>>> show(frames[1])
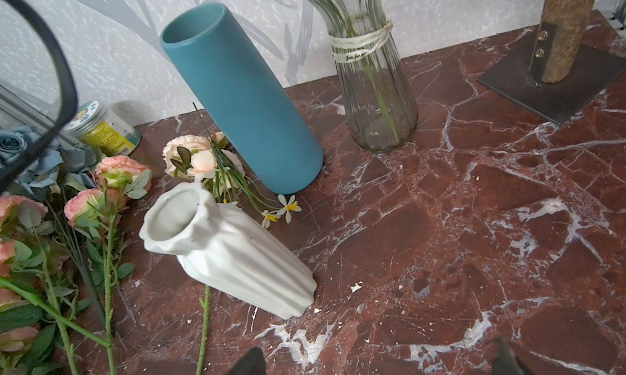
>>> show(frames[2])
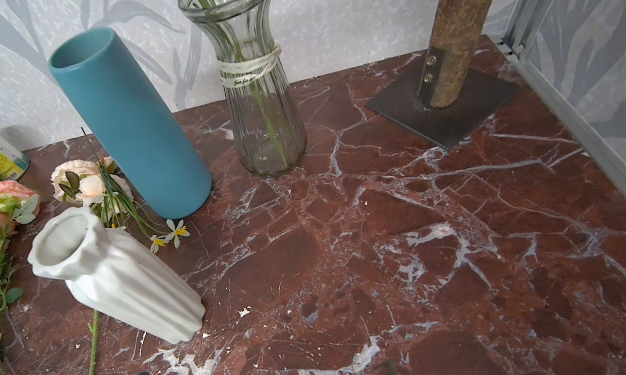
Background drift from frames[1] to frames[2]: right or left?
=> left
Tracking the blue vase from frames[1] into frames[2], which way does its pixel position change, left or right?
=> left
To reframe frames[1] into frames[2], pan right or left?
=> right
